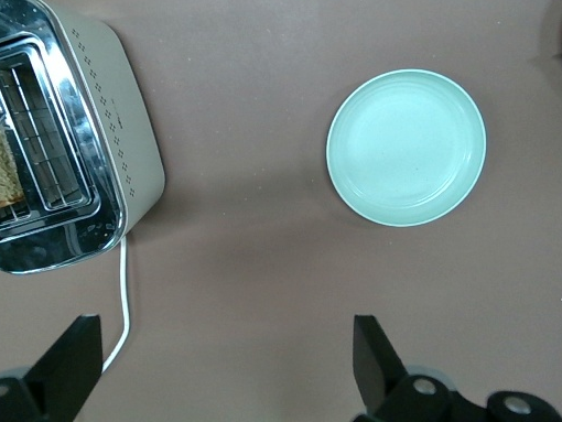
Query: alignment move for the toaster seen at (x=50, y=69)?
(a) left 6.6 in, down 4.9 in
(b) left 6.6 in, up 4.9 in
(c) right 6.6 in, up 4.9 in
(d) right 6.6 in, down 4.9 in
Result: b
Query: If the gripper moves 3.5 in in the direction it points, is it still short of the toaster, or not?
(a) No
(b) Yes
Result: b
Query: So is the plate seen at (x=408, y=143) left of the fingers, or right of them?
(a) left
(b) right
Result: b
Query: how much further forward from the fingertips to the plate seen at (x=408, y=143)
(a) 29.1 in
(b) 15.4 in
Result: b
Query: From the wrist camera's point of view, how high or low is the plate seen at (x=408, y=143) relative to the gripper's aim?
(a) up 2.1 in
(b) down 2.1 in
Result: a
